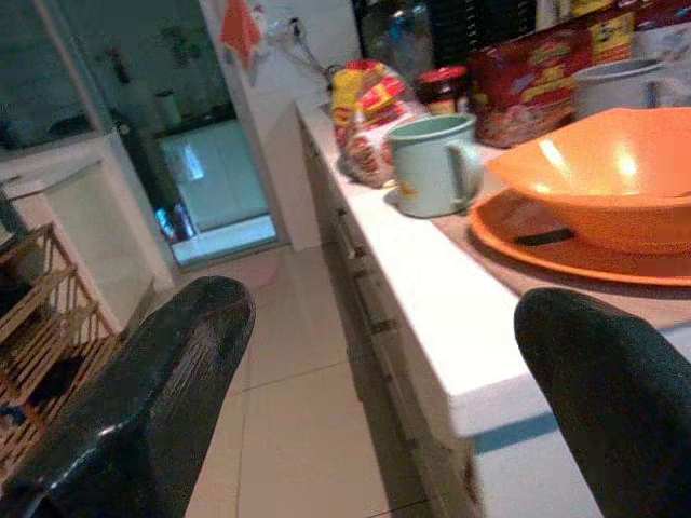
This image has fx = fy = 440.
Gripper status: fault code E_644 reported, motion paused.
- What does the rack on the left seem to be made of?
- It seems to be made of wood.
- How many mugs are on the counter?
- There are two mugs on the counter.
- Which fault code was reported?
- Fault code E_644.
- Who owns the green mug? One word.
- I can't tell who owns it from the photo.
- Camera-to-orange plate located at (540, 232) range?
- 320 mm
